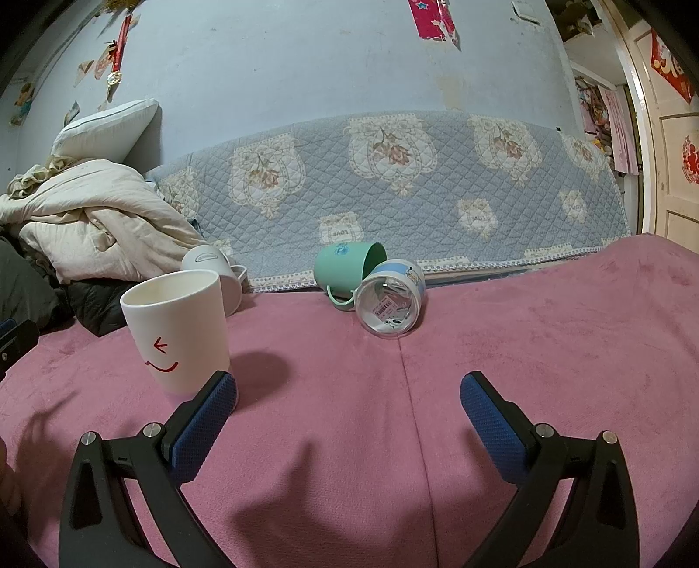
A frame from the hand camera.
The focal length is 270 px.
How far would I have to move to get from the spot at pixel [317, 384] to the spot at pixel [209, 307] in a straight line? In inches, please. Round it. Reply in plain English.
Just about 5 inches.
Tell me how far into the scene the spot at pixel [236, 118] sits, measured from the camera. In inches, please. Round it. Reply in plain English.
The spot at pixel [236, 118] sits about 23 inches away.
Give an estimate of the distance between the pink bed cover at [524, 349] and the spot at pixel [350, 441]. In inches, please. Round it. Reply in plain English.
About 7 inches, straight-line.
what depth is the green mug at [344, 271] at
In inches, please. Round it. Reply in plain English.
About 15 inches from the camera.
